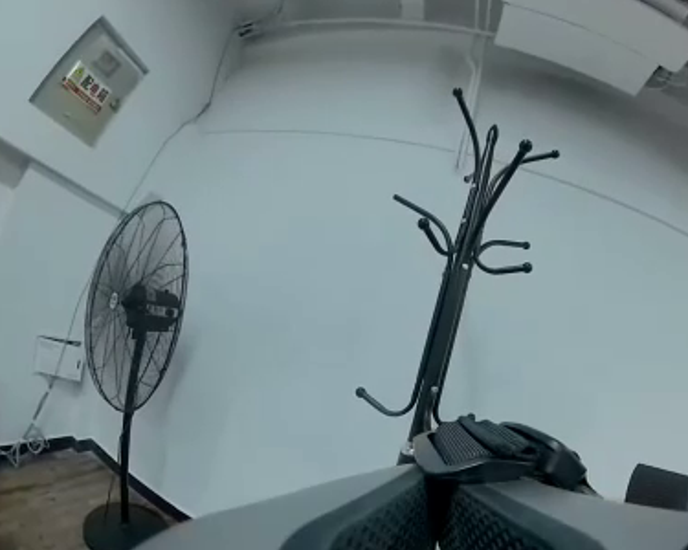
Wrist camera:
Let me know the depth of the coat rack located at (463,268). (Unit: cm) Approx. 52.2 cm
Pixel (534,173) and pixel (525,340): which one is nearer to the camera? Pixel (525,340)
What is the depth value of pixel (637,191) (cm)? Approx. 97.2 cm
Can you see whether pixel (599,96) or pixel (659,261) is farther from the camera? Pixel (599,96)
What distance separates the coat rack located at (463,268) from pixel (338,226) (cm)? Approx. 89.2 cm
Depth estimate for pixel (547,191), please. (Unit: cm) Approx. 111.5 cm
Depth to pixel (338,226), please. (Unit: cm) Approx. 134.9 cm
How far from pixel (637,191) is pixel (599,96) (cm)? Approx. 77.6 cm
